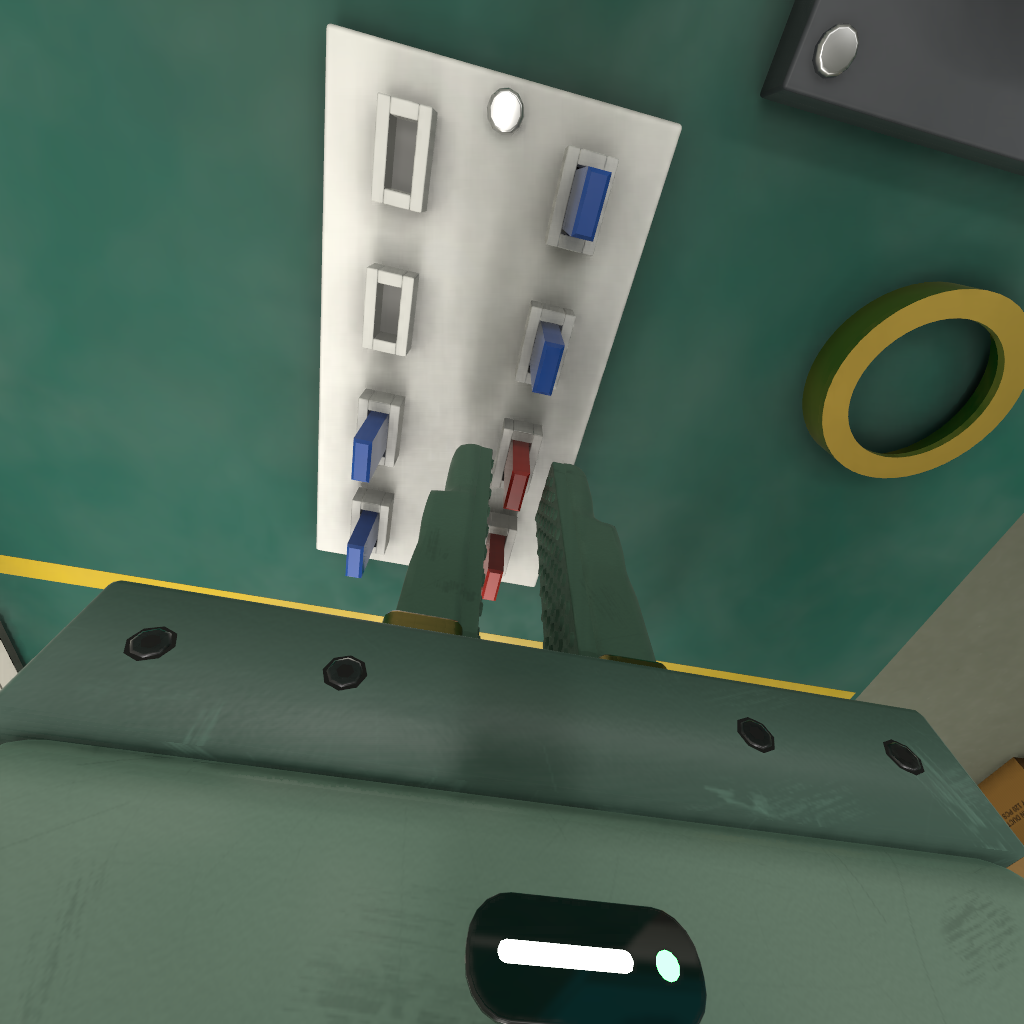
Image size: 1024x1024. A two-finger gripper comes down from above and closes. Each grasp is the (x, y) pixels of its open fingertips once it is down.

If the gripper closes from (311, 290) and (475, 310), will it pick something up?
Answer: Yes

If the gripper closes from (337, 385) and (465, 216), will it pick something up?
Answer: No

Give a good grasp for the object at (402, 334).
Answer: [[330, 291], [456, 322]]

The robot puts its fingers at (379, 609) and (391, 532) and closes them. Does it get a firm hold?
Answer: No

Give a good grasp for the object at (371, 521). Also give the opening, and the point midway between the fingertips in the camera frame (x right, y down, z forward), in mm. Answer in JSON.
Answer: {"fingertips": [[320, 512], [422, 529]], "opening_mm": 36, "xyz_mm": [-49, 3, 179]}

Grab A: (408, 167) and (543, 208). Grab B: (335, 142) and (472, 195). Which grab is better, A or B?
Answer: B

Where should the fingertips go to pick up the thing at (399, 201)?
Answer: [[334, 137], [478, 175]]

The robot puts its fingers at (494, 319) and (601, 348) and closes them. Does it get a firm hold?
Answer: Yes

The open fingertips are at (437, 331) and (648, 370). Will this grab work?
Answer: Yes

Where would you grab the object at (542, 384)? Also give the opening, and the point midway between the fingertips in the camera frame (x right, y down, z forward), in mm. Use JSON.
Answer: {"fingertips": [[483, 333], [605, 361]], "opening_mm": 35, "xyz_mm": [9, -46, 144]}

